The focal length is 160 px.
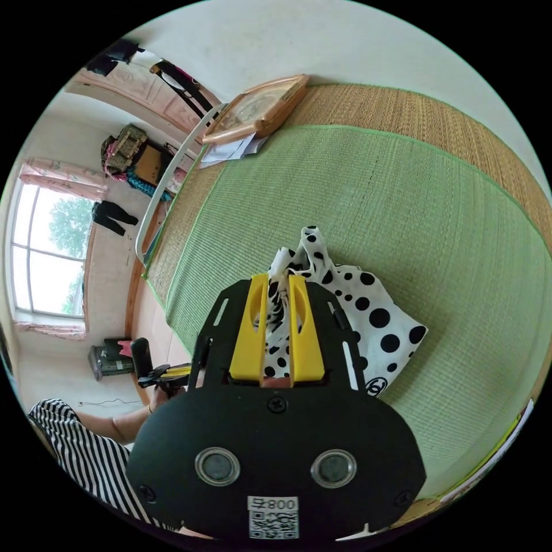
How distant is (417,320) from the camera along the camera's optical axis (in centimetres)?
19.5

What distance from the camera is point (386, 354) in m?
0.192

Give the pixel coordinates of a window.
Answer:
[46,253]

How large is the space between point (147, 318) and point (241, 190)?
2863 millimetres

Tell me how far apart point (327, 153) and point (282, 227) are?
21.5cm

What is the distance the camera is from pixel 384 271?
0.762 ft

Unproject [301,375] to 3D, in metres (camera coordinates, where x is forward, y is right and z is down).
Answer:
(0.060, 0.011, 0.039)

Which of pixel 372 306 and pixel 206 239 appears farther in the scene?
pixel 206 239

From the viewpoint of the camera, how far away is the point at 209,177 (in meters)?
0.518

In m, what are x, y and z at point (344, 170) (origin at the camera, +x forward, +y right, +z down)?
(0.277, 0.144, -0.236)

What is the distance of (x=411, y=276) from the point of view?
0.684 ft

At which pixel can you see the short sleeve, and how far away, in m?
(356, 310), 0.223 m

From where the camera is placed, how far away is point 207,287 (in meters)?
0.431

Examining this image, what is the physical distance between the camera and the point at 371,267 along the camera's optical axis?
0.244 metres

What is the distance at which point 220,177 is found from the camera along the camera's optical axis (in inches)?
18.88

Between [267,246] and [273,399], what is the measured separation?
0.326 meters

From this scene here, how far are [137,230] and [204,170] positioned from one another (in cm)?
260.6

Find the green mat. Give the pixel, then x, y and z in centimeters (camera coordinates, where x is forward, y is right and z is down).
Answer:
(402,202), at (21.9, 23.0, -14.5)

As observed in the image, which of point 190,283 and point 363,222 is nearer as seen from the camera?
point 363,222

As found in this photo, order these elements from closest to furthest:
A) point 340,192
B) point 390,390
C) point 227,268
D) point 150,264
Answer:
point 390,390
point 340,192
point 227,268
point 150,264
